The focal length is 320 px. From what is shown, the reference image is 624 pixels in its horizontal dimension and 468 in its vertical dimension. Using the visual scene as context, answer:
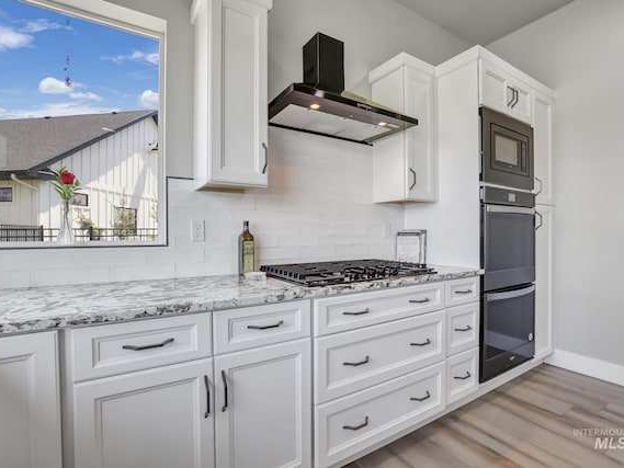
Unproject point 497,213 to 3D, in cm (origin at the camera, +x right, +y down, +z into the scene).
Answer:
(125, -14, 223)

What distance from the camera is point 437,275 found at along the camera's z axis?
1.87 m

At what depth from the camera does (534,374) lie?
8.78 ft

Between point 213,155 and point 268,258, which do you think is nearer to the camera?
point 213,155

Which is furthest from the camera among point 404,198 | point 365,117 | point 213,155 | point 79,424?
point 404,198

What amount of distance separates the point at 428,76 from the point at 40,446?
2.82 metres

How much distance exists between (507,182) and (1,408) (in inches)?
110

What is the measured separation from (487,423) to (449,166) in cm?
168

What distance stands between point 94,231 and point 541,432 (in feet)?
8.83

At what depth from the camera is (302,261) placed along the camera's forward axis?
216cm

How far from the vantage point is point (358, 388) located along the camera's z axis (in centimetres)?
154

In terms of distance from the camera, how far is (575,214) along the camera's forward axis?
2.72 meters

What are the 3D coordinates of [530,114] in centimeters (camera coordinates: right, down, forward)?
(169, -93, 256)

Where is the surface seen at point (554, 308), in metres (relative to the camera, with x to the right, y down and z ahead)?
(2.05, 0.63, 2.81)

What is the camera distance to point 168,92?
1720 mm

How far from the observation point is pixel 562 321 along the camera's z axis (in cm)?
281

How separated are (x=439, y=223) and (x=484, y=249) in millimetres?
372

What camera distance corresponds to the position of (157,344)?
1.05m

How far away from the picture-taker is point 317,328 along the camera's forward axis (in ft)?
4.62

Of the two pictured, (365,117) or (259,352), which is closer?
(259,352)

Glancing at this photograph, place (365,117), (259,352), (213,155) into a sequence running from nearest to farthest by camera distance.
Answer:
(259,352) < (213,155) < (365,117)

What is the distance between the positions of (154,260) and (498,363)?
2.30 metres

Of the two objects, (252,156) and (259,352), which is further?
(252,156)
